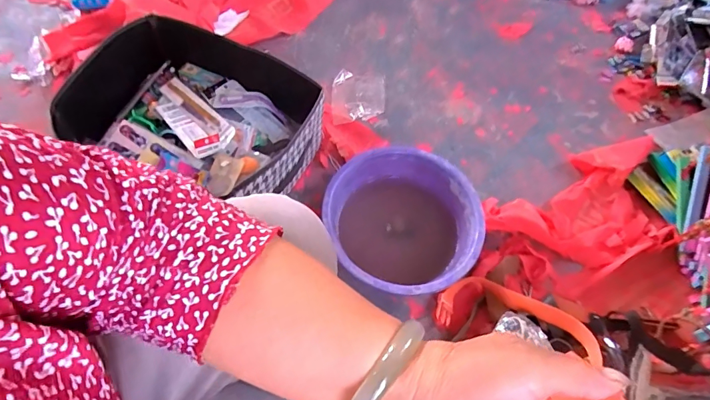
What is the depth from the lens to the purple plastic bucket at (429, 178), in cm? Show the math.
Edge pixels: (322, 218), (484, 218)
Actual span across the line of sight ≈ 31.5 cm
Span in the image = 484 − 322 = 162 px
Focal length ≈ 430 px
Distance = focal length × actual span / span in the image = 430 × 31.5 / 162 = 83.6 cm
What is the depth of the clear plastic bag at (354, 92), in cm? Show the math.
Edge pixels: (330, 95), (385, 95)
Actual span across the line of sight ≈ 13.3 cm
Span in the image = 385 − 330 = 55 px
Distance = focal length × actual span / span in the image = 430 × 13.3 / 55 = 104.0 cm
